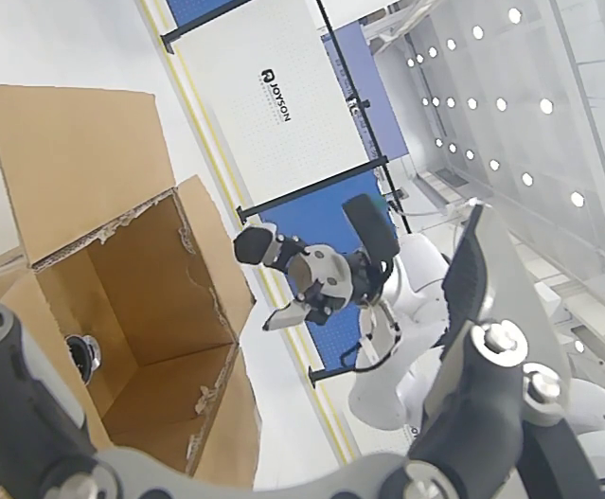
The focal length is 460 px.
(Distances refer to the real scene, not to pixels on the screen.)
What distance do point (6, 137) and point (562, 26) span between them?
6.548 metres

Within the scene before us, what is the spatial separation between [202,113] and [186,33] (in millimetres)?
567

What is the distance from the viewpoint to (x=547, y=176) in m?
6.762

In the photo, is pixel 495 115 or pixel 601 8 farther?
pixel 495 115

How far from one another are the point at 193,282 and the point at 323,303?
0.190 m

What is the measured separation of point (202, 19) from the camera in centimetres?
291.4

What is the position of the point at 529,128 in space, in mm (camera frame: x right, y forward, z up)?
(3261, 6629, 1737)

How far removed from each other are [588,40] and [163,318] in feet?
20.126

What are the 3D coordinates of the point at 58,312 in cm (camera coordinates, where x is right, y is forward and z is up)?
(-28.3, 51.0, -7.5)

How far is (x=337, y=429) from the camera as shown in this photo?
388.2 cm

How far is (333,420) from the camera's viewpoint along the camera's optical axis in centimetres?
387.7

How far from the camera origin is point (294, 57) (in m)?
2.951

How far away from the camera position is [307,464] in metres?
3.257

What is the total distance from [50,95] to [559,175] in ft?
24.158

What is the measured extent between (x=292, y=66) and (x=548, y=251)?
584.9 centimetres

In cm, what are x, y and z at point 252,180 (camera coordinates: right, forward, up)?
(-36.6, 328.5, 50.4)

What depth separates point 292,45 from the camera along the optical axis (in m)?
2.928

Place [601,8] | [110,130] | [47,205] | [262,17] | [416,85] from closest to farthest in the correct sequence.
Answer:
[47,205] < [110,130] < [262,17] < [601,8] < [416,85]

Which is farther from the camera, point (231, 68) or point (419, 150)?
point (419, 150)

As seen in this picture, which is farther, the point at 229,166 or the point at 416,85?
the point at 416,85

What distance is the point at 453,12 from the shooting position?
21.670ft

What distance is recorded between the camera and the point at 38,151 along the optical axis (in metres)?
0.295

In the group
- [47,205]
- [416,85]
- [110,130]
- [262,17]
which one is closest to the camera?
[47,205]
